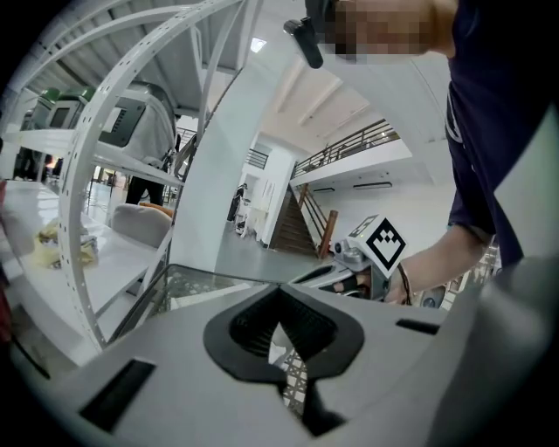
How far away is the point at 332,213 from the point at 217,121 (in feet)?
10.502

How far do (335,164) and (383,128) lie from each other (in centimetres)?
166.2

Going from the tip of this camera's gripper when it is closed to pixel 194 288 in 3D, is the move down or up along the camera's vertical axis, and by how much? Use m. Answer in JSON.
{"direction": "down", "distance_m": 0.200}

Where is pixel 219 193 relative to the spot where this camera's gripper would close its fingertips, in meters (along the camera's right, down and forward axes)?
(-0.275, -0.184, 0.434)

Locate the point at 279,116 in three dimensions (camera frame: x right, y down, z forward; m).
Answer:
(-0.006, -4.990, 5.169)

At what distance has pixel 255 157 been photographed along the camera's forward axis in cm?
589.9

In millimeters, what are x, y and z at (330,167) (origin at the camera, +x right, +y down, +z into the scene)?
(1573, -1740, 3769)

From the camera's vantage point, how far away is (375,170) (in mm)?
2727

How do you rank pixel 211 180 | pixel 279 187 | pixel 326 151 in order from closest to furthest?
1. pixel 211 180
2. pixel 279 187
3. pixel 326 151

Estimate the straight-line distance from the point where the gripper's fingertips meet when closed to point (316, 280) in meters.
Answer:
0.073

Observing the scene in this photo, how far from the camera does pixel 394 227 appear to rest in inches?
5.59

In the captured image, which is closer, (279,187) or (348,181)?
(279,187)

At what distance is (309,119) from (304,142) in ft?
3.732

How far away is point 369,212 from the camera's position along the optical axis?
3.346 meters

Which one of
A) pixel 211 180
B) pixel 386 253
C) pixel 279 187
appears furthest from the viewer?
pixel 279 187

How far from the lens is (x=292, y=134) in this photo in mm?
5552

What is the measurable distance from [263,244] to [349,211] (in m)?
3.016

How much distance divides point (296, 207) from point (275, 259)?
2.857 meters

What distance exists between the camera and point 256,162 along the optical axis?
591.8 centimetres

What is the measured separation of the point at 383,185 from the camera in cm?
286.4

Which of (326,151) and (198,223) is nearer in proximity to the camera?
(198,223)

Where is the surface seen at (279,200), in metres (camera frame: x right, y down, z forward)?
(-0.003, -0.483, 2.776)

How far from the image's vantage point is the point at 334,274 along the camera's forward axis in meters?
0.164

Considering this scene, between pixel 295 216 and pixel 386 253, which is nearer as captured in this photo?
pixel 386 253

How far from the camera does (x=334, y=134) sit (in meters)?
4.927

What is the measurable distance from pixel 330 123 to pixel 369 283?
259.71 inches

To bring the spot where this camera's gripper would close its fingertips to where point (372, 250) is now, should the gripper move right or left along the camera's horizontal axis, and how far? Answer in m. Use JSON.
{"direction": "right", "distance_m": 0.106}
